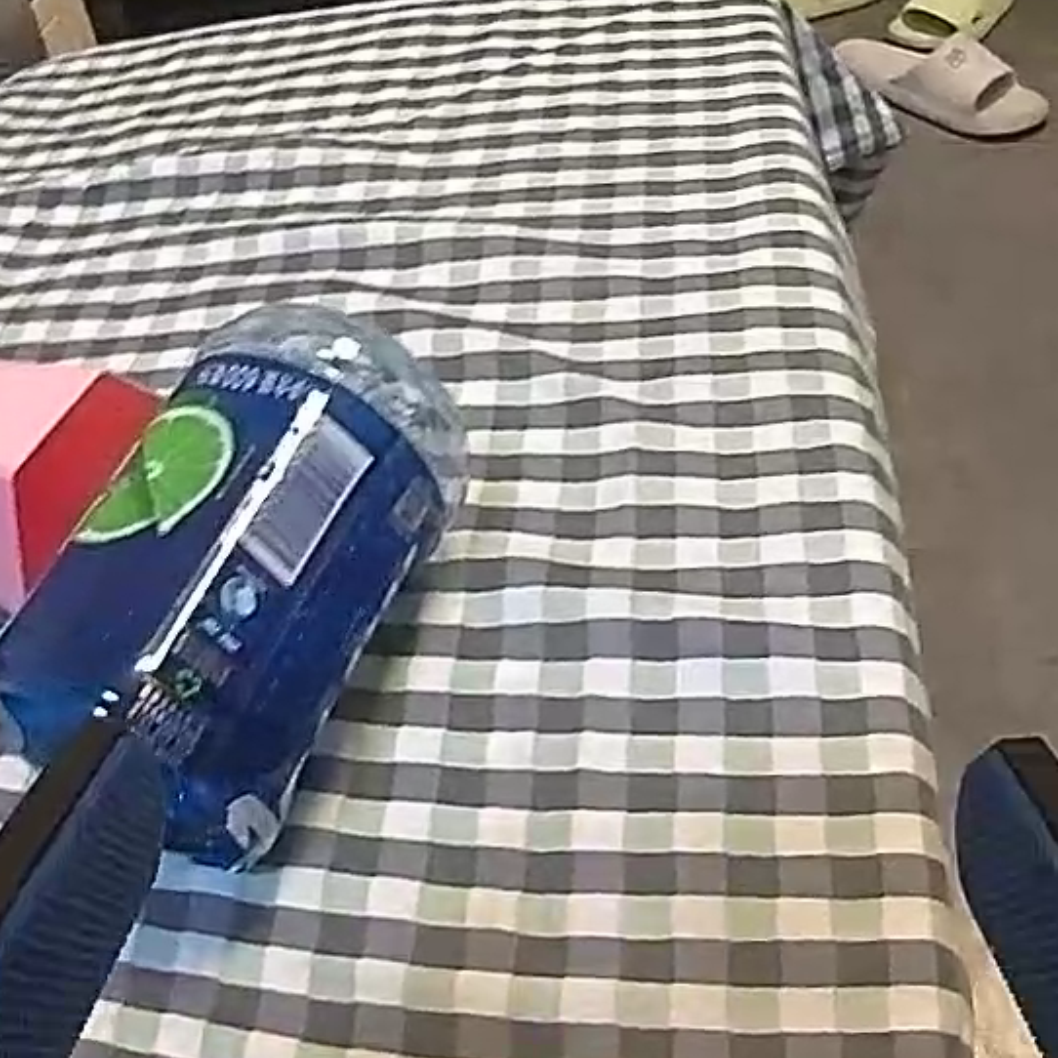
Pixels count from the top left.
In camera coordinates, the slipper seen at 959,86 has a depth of 1.336 m.
